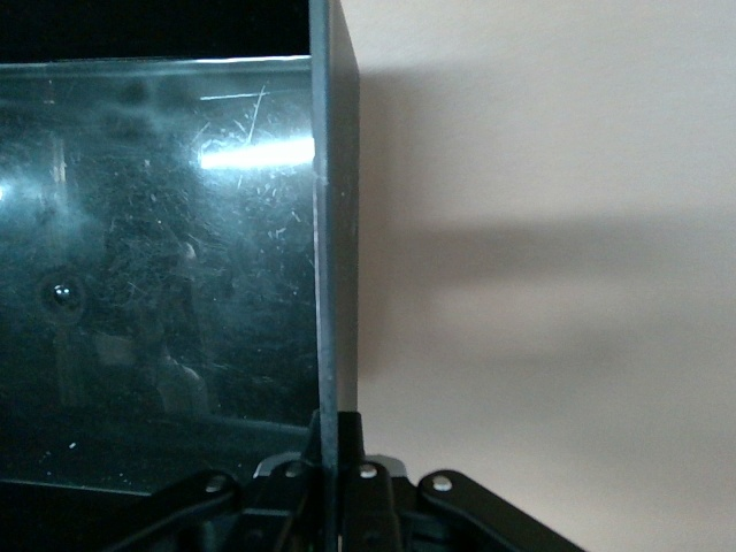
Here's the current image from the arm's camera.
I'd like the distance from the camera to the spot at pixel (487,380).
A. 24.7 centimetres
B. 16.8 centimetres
A
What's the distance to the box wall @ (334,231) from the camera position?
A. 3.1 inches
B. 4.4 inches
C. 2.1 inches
B
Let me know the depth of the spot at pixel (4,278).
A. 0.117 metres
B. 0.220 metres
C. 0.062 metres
B
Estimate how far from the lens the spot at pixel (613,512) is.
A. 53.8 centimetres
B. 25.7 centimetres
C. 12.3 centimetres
B
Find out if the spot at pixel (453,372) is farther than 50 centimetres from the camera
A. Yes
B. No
B
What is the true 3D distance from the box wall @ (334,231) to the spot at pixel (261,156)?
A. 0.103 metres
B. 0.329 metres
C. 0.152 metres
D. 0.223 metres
A
